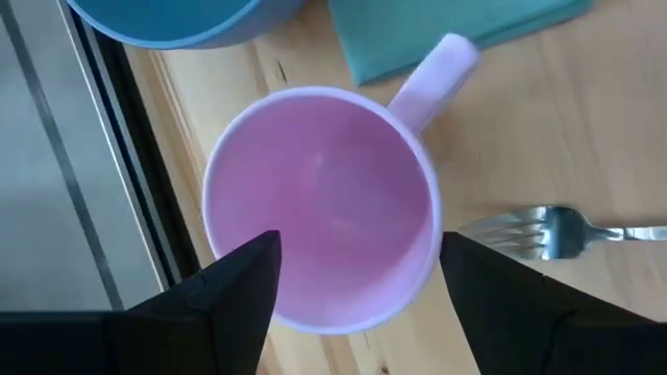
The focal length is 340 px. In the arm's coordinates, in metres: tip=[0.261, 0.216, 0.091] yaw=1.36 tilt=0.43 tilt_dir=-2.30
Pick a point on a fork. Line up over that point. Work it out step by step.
Fork: at (543, 232)
Where the gripper would land: (400, 216)
Gap right in the picture ≈ 0.069 m
Gap up in the picture ≈ -0.015 m
Picture right, in the arm's axes = (cos(yaw), sin(yaw)) = (cos(1.36), sin(1.36)) = (0.209, 0.978)
Picture up, in the arm's axes = (-sin(yaw), cos(yaw)) = (-0.978, 0.209)
Move = gap right * picture right + gap up * picture up = 0.069 * (0.209, 0.978) + (-0.015) * (-0.978, 0.209) = (0.029, 0.064) m
Target = tip + move = (0.261, 0.216) + (0.029, 0.064) = (0.290, 0.280) m
Length of the move = sqrt(0.029^2 + 0.064^2) = 0.070 m
Lined up before the move (within 0.02 m)? 0.070 >= 0.02, so no
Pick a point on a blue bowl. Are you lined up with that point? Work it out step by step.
Blue bowl: at (151, 24)
Where the gripper would land: (400, 216)
Gap right in the picture ≈ -0.125 m
Gap up in the picture ≈ 0.096 m
Picture right, in the arm's axes = (cos(yaw), sin(yaw)) = (cos(1.36), sin(1.36)) = (0.209, 0.978)
Picture up, in the arm's axes = (-sin(yaw), cos(yaw)) = (-0.978, 0.209)
Move = gap right * picture right + gap up * picture up = -0.125 * (0.209, 0.978) + 0.096 * (-0.978, 0.209) = (-0.120, -0.102) m
Target = tip + move = (0.261, 0.216) + (-0.120, -0.102) = (0.141, 0.114) m
Length of the move = sqrt((-0.120)^2 + (-0.102)^2) = 0.157 m
Lined up (within 0.02 m)? 0.157 >= 0.02, so no
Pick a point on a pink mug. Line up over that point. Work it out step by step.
Pink mug: at (320, 172)
Where the gripper would land: (400, 216)
Gap right in the picture ≈ -0.037 m
Gap up in the picture ≈ 0.020 m
Picture right, in the arm's axes = (cos(yaw), sin(yaw)) = (cos(1.36), sin(1.36)) = (0.209, 0.978)
Picture up, in the arm's axes = (-sin(yaw), cos(yaw)) = (-0.978, 0.209)
Move = gap right * picture right + gap up * picture up = -0.037 * (0.209, 0.978) + 0.020 * (-0.978, 0.209) = (-0.027, -0.032) m
Target = tip + move = (0.261, 0.216) + (-0.027, -0.032) = (0.234, 0.184) m
Length of the move = sqrt((-0.027)^2 + (-0.032)^2) = 0.042 m
Lined up before the move (within 0.02 m)? 0.042 >= 0.02, so no
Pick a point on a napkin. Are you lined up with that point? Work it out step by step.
Napkin: at (390, 30)
Where the gripper would land: (400, 216)
Gap right in the picture ≈ -0.014 m
Gap up in the picture ≈ 0.094 m
Picture right, in the arm's axes = (cos(yaw), sin(yaw)) = (cos(1.36), sin(1.36)) = (0.209, 0.978)
Picture up, in the arm's axes = (-sin(yaw), cos(yaw)) = (-0.978, 0.209)
Move = gap right * picture right + gap up * picture up = -0.014 * (0.209, 0.978) + 0.094 * (-0.978, 0.209) = (-0.095, 0.006) m
Target = tip + move = (0.261, 0.216) + (-0.095, 0.006) = (0.166, 0.222) m
Length of the move = sqrt((-0.095)^2 + 0.006^2) = 0.095 m
Lined up (within 0.02 m)? 0.095 >= 0.02, so no
